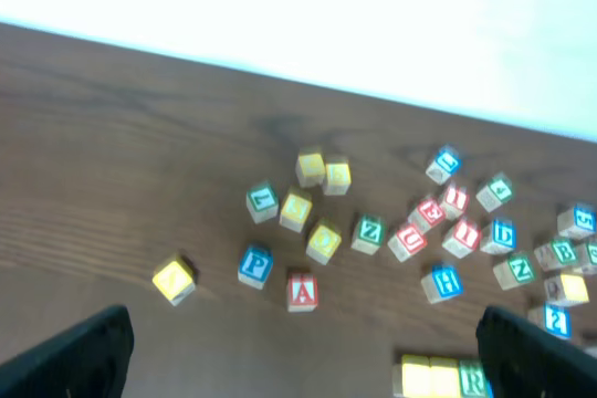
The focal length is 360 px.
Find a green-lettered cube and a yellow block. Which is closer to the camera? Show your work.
Green-lettered cube: pixel (369, 231), depth ~ 42.5 cm
Yellow block: pixel (416, 364), depth ~ 36.4 cm
Compare the depths: 36.4 < 42.5
Closer: yellow block
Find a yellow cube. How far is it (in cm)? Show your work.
Location: (173, 280)
Opposite edges: (163, 266), (188, 294)
Span in the image = sqrt((188 - 163)**2 + (294 - 266)**2) = 38 px
Physical span ~ 3.9 cm
Distance = focal length * physical span / span in the image = 360 * 3.9 / 38 = 36.9 cm
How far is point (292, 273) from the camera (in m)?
0.420
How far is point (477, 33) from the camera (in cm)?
46.1
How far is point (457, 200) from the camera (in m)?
0.464
